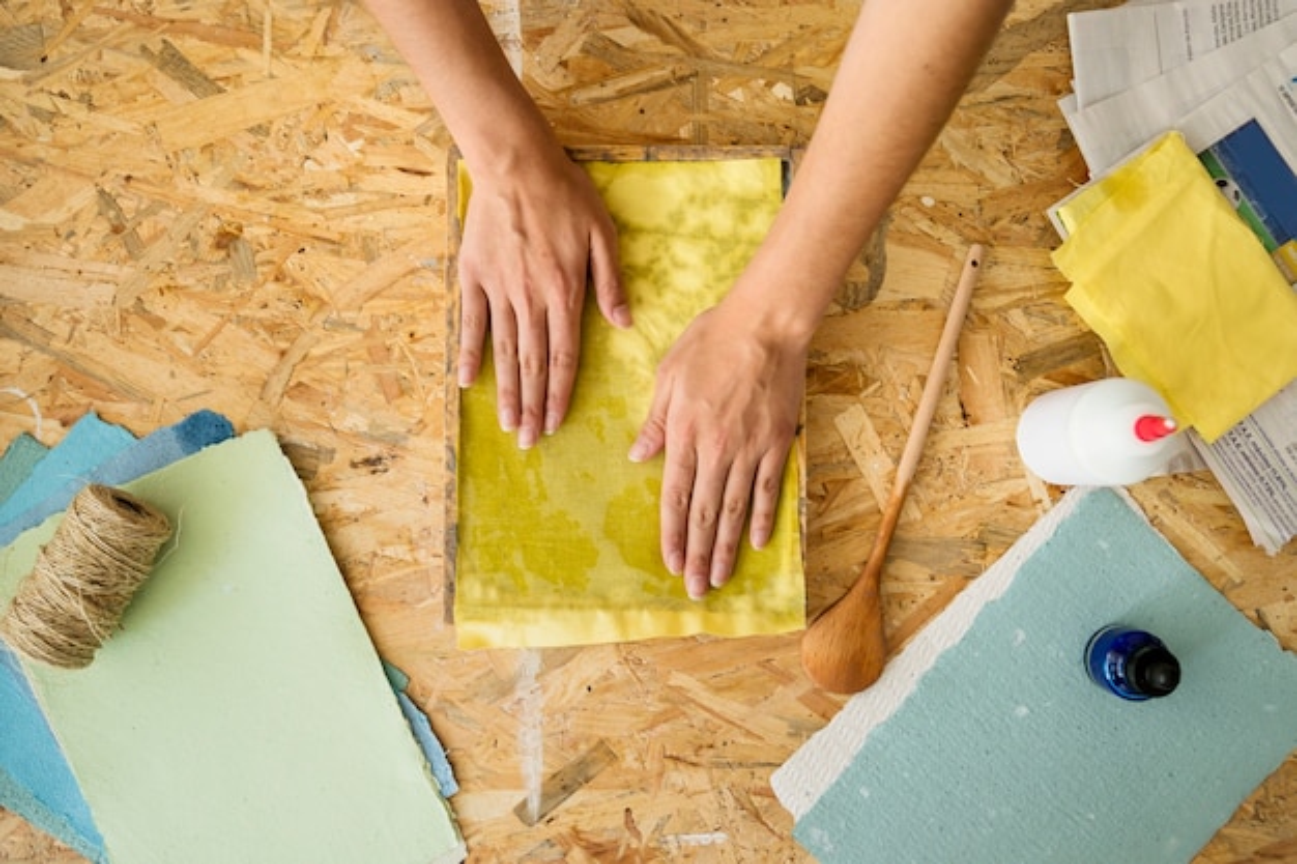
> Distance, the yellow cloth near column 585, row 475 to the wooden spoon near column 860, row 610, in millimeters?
approx. 187 mm
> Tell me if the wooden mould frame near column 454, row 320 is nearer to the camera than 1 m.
yes
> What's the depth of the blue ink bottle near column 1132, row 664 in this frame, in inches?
approx. 29.1 in
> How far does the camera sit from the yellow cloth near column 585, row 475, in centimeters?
approx. 75.6 cm
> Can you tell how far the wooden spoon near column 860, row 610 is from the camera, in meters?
approx. 0.764 m
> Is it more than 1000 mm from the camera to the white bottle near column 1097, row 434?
no
